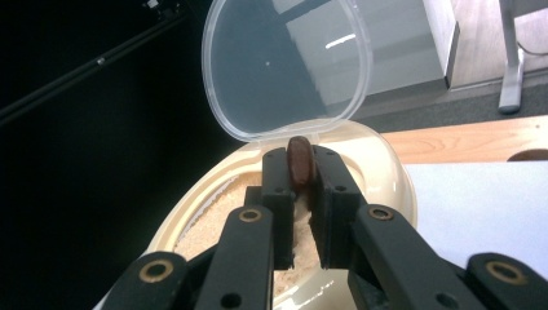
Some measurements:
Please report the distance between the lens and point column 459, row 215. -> 0.27 metres.
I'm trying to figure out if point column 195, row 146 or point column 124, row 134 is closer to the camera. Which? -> Point column 124, row 134.
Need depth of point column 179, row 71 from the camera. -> 1.30 metres.
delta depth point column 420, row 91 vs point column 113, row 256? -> 0.67 metres.
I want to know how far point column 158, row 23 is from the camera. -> 1.24 metres.
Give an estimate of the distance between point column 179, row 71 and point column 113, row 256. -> 0.84 metres.
